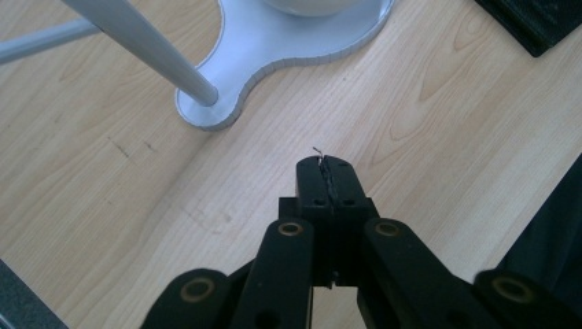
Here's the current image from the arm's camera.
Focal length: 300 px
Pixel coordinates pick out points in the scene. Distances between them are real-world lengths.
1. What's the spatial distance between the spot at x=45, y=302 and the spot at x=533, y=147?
They're about 43.9 cm apart.
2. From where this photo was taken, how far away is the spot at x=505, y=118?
Around 24.8 cm.
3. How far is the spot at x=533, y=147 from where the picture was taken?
The spot at x=533, y=147 sits about 24.4 cm away.
